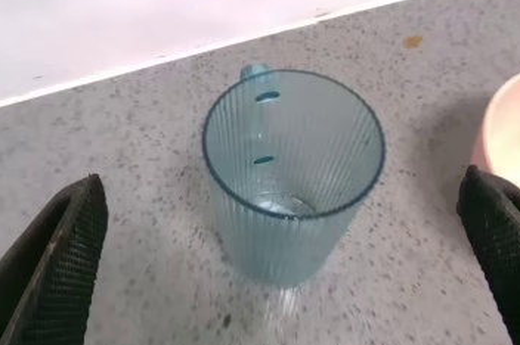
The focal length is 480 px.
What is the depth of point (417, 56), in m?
0.392
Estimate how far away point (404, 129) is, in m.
0.356
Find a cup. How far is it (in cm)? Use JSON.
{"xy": [291, 139], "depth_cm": 27.0}
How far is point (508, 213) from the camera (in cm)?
9.9
